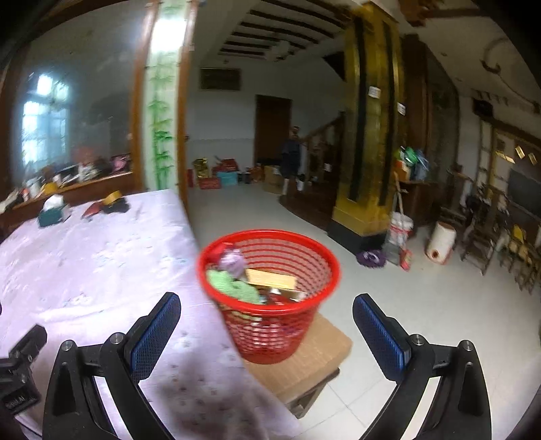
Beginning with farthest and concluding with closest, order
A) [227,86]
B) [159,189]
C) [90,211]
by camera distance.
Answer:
1. [227,86]
2. [159,189]
3. [90,211]

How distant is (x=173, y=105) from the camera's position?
95.2 cm

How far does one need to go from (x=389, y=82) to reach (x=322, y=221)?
1742 mm

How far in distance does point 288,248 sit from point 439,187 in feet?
12.122

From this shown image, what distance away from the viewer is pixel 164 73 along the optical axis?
0.828 meters

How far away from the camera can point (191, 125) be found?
3787mm

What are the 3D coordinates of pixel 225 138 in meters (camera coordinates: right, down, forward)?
(-0.934, -2.139, 4.232)

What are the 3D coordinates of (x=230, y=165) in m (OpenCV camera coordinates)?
(-0.777, -1.473, 4.268)

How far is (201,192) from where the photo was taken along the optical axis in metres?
3.777

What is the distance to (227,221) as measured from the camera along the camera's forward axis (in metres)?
2.500

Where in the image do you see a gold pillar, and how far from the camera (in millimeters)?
(368, 151), 1549 millimeters

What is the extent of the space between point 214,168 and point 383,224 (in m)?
3.610

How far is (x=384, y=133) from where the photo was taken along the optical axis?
144.1cm

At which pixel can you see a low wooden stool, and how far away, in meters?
[318,355], 0.341 meters

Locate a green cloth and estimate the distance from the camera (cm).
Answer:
(233, 287), 29.7 cm

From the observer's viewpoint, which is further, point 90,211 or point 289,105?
point 289,105

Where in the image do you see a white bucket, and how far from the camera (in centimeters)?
(440, 242), 166.7 centimeters

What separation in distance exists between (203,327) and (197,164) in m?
4.479

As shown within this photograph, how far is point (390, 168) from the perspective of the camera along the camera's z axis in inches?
63.35

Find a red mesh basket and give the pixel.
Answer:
(270, 294)

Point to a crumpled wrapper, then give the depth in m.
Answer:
[233,260], 0.300 m

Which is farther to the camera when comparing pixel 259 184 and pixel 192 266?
pixel 259 184

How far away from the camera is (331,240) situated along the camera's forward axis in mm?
2146
